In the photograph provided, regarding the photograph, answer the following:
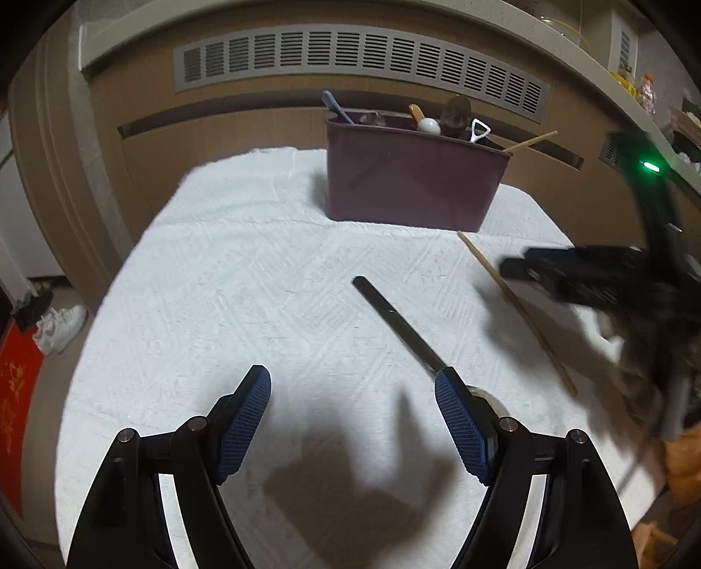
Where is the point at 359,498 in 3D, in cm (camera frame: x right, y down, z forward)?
(0.4, 10.6, 11.1)

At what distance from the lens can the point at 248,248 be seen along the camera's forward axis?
22.9cm

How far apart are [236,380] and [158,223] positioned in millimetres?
233

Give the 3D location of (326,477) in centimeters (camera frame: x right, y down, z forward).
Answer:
(-1.3, 9.6, 11.8)

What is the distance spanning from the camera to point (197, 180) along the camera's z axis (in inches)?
12.57

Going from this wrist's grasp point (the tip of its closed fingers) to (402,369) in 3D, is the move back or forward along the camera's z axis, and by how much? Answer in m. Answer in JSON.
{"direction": "forward", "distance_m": 0.035}

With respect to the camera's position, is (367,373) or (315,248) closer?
(367,373)

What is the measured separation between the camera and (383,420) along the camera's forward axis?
0.468 ft

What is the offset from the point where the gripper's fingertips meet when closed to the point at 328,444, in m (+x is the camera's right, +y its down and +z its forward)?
(-0.012, 0.046, 0.001)

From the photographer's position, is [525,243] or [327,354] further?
[525,243]

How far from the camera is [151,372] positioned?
0.142 meters

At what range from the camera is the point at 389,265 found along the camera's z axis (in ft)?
0.751

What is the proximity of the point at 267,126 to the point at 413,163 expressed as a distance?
0.813ft

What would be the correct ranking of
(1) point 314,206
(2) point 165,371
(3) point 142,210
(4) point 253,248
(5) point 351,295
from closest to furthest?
(2) point 165,371 → (5) point 351,295 → (4) point 253,248 → (1) point 314,206 → (3) point 142,210

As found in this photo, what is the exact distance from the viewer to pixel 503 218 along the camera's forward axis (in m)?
0.314

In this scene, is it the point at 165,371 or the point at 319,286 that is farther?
the point at 319,286

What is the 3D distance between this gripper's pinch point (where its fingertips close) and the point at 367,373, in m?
0.036

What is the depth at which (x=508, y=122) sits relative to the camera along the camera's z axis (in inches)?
12.25

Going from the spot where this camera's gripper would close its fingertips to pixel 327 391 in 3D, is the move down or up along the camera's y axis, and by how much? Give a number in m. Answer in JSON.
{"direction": "down", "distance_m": 0.022}

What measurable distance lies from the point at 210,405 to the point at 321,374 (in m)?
0.073

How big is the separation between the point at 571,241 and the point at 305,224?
63.2 cm

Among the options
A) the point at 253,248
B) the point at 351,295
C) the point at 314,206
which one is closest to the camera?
the point at 351,295

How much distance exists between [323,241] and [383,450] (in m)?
0.180

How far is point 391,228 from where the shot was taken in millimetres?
265

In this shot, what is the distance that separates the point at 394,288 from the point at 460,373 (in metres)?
0.084

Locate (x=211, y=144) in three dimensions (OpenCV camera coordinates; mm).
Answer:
(-218, -236, 332)

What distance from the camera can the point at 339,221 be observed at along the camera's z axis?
0.265 meters
